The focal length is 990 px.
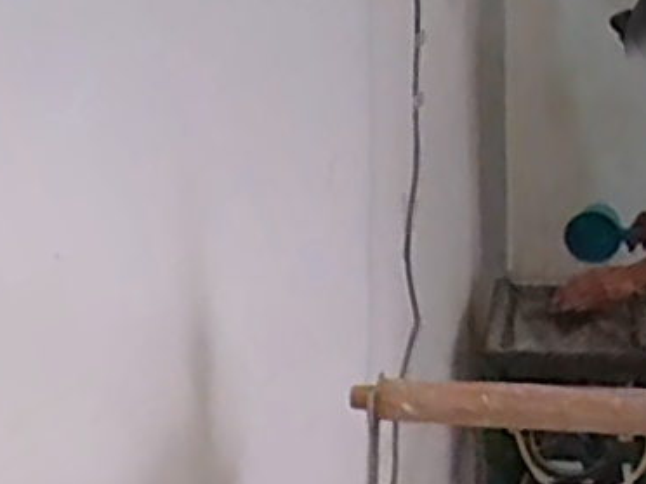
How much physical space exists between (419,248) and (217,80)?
0.91 m

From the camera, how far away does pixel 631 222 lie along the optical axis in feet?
7.97

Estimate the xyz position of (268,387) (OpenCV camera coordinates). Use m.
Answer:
(-0.063, 0.167, 1.136)

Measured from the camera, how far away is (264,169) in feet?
3.99

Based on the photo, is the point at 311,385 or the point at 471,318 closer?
the point at 311,385

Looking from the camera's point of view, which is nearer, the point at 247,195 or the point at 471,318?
the point at 247,195

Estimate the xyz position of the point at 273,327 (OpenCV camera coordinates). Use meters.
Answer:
(-0.058, 0.099, 1.159)

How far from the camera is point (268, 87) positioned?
118.7 centimetres

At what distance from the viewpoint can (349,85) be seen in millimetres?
1187

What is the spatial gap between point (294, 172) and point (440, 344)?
92.2cm

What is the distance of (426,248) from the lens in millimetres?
2017

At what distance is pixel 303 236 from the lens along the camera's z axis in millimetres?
1205

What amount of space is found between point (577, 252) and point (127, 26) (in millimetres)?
1751

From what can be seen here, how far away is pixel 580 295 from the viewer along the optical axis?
2.05 metres

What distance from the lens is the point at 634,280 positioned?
2.19 meters

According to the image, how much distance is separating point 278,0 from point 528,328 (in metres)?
1.19

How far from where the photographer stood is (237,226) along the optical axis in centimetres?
121.0

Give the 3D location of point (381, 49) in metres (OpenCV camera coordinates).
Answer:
(0.069, -0.229, 1.180)

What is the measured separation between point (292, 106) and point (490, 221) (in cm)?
167.1

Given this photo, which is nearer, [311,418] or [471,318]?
[311,418]

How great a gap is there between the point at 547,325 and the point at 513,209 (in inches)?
27.89
